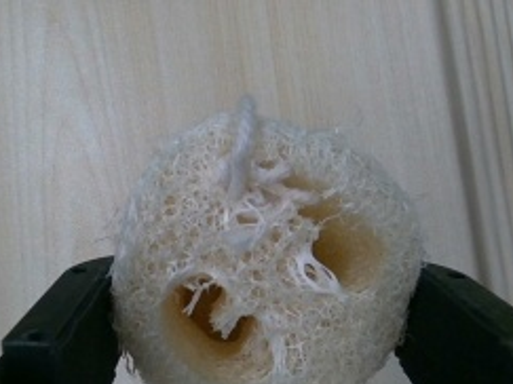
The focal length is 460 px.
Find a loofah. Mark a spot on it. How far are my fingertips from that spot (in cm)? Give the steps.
Where the fingertips would meet: pixel (250, 279), depth: about 11.2 cm
Loofah: pixel (269, 254), depth: about 7.9 cm
Ahead = object depth - fingertip depth = 7.9 - 11.2 = -3.3 cm
Right of the fingertips: about 0.1 cm
Down from the fingertips: about -0.6 cm
Total distance = sqrt(ahead^2 + right^2 + down^2) = sqrt((-3.3)^2 + 0.1^2 + (-0.6)^2) = 3.4 cm
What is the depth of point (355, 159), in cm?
8.1
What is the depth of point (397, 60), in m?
0.164
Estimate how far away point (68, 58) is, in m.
0.171
